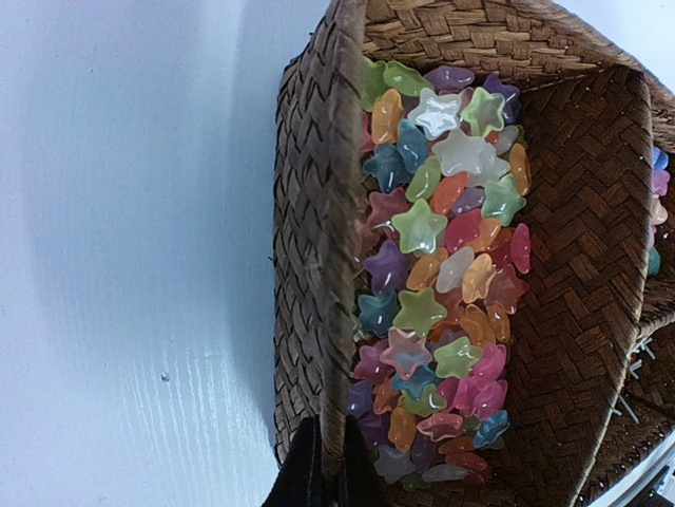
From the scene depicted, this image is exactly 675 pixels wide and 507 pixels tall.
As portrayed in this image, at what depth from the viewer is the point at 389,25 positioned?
9.0cm

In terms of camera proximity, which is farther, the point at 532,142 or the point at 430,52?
the point at 532,142

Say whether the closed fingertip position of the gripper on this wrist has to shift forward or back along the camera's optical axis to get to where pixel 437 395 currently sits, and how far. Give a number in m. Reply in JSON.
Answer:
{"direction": "forward", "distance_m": 0.047}

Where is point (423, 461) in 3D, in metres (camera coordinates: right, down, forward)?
(0.045, 0.100, 0.143)

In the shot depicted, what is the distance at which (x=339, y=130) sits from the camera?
2.20 inches

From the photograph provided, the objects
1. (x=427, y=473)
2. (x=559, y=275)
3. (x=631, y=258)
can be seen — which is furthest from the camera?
(x=427, y=473)

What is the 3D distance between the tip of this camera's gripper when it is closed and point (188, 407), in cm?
6.8

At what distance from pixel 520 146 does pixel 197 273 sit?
5.48 inches

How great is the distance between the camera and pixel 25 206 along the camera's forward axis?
0.101 metres

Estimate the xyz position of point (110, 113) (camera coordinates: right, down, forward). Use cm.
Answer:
(-7.8, -4.8, 10.6)

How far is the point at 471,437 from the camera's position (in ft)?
0.467

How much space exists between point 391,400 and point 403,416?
0.40 inches

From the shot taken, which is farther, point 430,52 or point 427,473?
point 427,473

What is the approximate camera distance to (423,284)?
137 mm

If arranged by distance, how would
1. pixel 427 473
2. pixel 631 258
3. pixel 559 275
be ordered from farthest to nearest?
pixel 427 473, pixel 559 275, pixel 631 258

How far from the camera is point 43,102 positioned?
3.83 inches

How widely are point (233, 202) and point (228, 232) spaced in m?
0.011

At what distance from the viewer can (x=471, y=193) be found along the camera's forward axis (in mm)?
132

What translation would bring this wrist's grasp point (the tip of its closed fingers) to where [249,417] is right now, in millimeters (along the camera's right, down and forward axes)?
(-32, 19, 44)

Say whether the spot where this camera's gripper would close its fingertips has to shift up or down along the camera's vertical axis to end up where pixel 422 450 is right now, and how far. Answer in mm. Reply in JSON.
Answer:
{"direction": "down", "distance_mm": 41}

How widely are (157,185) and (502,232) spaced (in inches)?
5.33

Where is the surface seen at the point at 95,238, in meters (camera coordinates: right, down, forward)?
(-0.084, -0.003, 0.111)

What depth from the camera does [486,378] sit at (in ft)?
0.457

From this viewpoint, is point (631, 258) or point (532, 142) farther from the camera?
point (532, 142)

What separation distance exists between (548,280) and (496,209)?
0.121 feet

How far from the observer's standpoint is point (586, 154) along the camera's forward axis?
0.107 meters

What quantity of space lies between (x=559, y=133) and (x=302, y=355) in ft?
0.419
